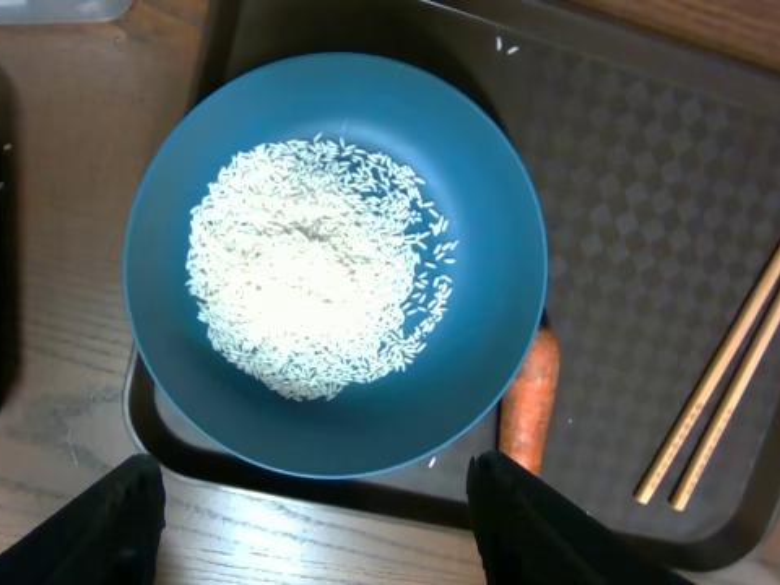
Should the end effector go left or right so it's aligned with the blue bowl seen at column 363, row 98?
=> right
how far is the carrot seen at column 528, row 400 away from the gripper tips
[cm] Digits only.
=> 23.1
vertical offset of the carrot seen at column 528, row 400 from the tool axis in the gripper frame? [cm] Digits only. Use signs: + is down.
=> 11.0
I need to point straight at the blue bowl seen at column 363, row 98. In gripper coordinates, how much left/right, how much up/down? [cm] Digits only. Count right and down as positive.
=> [2.3, -4.3]
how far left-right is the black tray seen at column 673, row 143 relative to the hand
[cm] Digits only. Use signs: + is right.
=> 20.9
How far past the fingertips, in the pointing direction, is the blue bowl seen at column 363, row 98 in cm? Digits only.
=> 21.4
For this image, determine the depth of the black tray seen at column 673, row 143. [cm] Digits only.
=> 30.6
